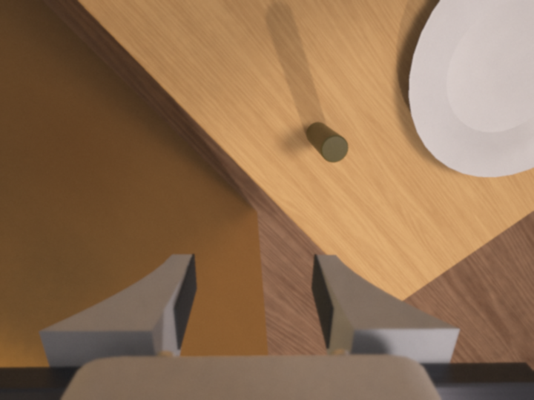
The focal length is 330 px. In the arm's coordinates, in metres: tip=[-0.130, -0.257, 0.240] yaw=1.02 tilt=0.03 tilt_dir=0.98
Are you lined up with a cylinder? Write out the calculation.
Cylinder: pixel (327, 142)
Where the gripper would land: (248, 132)
Offset right in the picture ≈ 0.070 m
Offset up in the picture ≈ 0.005 m (measured parallel to the ground, though from here the point appears below the landing spot)
Picture right, in the arm's axes = (cos(yaw), sin(yaw)) = (cos(1.02), sin(1.02)) = (0.523, 0.852)
Picture up, in the arm's axes = (-sin(yaw), cos(yaw)) = (-0.852, 0.523)
Move = offset right · picture right + offset up · picture up = 0.070 · (0.523, 0.852) + 0.005 · (-0.852, 0.523) = (0.032, 0.062) m
Goal = tip + move = (-0.130, -0.257) + (0.032, 0.062) = (-0.098, -0.195) m
Length of the move = √(0.032² + 0.062²) = 0.070 m
Lined up (within 0.02 m)? 0.070 ≥ 0.02, so no
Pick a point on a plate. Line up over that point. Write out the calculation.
Plate: pixel (476, 86)
Where the gripper would land: (248, 132)
Offset right in the picture ≈ 0.246 m
Offset up in the picture ≈ 0.054 m
Picture right, in the arm's axes = (cos(yaw), sin(yaw)) = (cos(1.02), sin(1.02)) = (0.523, 0.852)
Picture up, in the arm's axes = (-sin(yaw), cos(yaw)) = (-0.852, 0.523)
Move = offset right · picture right + offset up · picture up = 0.246 · (0.523, 0.852) + 0.054 · (-0.852, 0.523) = (0.083, 0.238) m
Goal = tip + move = (-0.130, -0.257) + (0.083, 0.238) = (-0.047, -0.019) m
Length of the move = √(0.083² + 0.238²) = 0.252 m
Already lined up (within 0.02 m)? 0.252 ≥ 0.02, so no
